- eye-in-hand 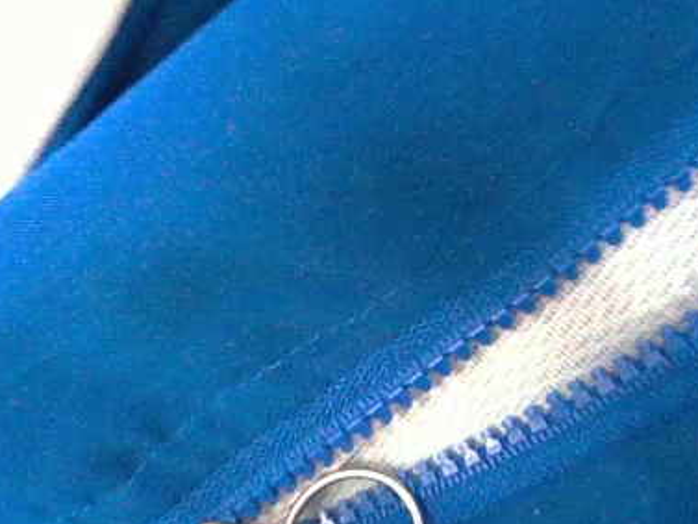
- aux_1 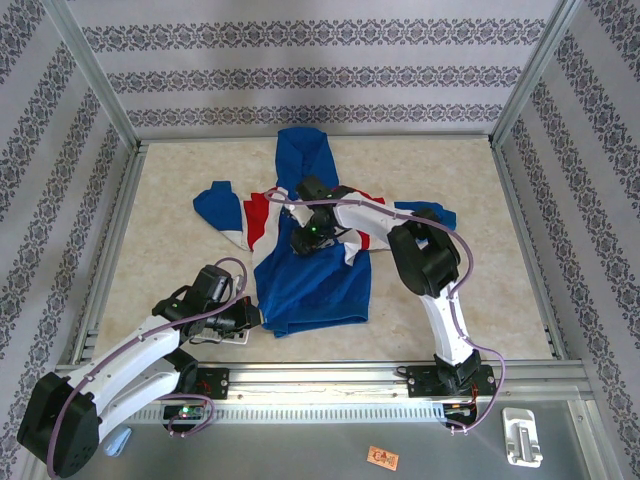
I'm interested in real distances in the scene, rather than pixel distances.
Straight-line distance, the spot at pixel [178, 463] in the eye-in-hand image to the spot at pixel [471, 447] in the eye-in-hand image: thirty-nine millimetres.
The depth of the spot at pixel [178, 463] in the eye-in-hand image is ninety-seven millimetres.
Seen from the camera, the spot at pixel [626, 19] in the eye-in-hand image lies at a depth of eighty-two millimetres.
